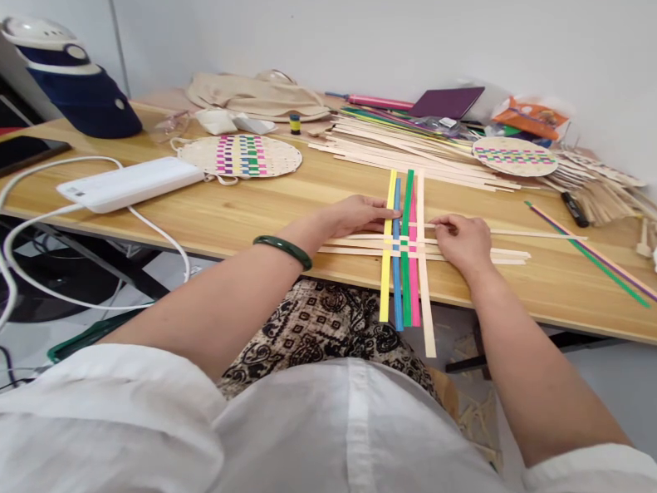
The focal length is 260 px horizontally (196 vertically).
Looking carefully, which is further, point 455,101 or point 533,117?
point 455,101

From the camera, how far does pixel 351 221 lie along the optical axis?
1.072ft

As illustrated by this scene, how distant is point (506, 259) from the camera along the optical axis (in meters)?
0.355

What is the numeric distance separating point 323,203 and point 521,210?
14.97 inches

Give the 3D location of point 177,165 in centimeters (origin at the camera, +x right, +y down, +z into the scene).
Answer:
(-22.1, -16.4, 44.2)

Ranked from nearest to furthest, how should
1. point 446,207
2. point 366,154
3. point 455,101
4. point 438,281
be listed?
point 438,281 < point 446,207 < point 366,154 < point 455,101

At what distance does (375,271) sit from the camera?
1.101 ft

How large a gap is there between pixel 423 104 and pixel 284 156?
47.3 centimetres

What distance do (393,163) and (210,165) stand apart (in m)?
0.326

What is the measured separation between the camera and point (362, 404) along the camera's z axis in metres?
0.300

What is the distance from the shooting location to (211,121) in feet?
1.718

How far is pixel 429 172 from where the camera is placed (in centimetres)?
50.4

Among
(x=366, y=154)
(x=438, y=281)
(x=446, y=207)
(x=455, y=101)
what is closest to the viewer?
(x=438, y=281)

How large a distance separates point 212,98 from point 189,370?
76.9cm

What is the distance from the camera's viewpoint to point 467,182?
497 millimetres

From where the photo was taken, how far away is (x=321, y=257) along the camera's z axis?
35.8 centimetres

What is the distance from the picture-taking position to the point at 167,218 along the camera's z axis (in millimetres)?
393

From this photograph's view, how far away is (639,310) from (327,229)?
458 mm

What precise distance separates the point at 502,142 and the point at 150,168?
0.689m

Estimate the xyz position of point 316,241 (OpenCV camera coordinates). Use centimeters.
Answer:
(-1.1, -0.8, 29.9)

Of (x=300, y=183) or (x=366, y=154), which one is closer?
(x=300, y=183)

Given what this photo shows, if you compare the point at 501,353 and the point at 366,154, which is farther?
the point at 366,154

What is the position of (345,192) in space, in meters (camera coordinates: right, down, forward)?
(0.031, -0.121, 0.442)
